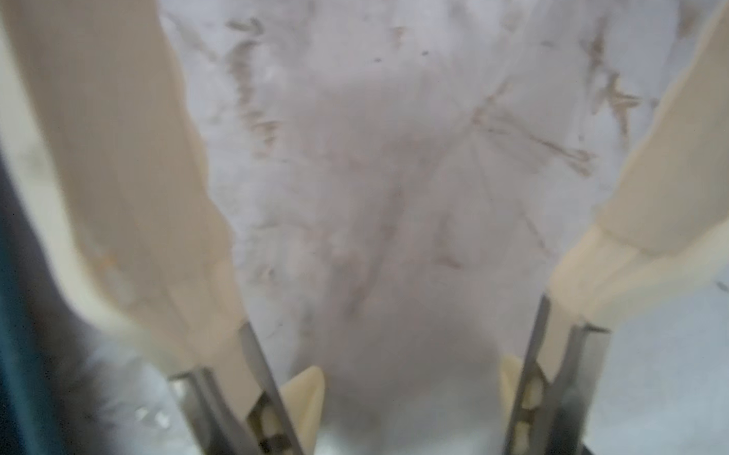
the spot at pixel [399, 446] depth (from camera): 0.103 m
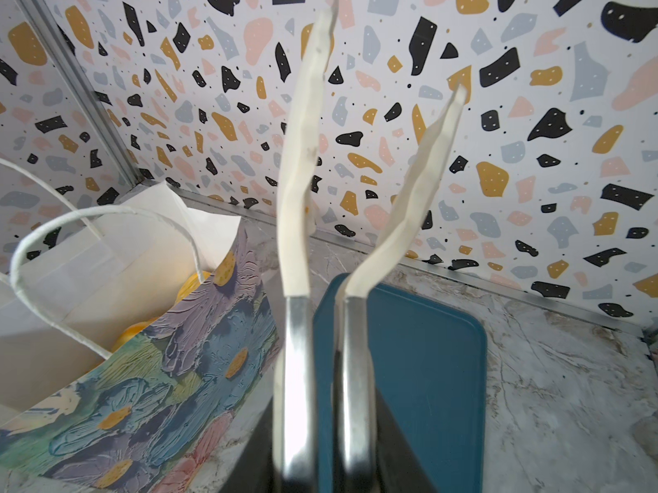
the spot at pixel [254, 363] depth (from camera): 0.385 m
